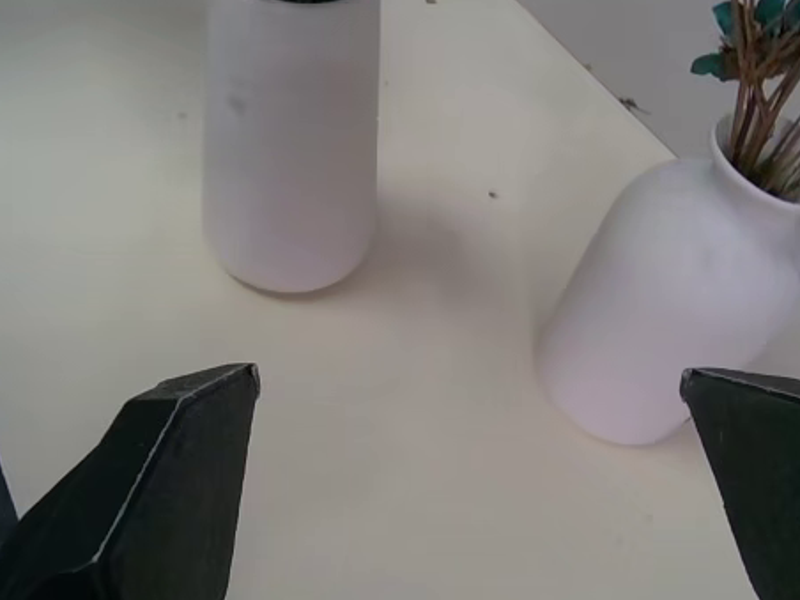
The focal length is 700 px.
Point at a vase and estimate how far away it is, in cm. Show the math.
Position in the image: (696, 266)
Endpoints: (599, 231), (773, 336)
Size in the image = √((773 - 599)² + (336 - 231)²) = 203 px
Real size ≈ 7.4 cm
Depth = focal length · real size / size in the image = 700 · 7.4 / 203 = 25.5 cm
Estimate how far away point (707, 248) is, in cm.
23.7
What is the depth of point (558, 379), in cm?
31.2
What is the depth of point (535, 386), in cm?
33.0
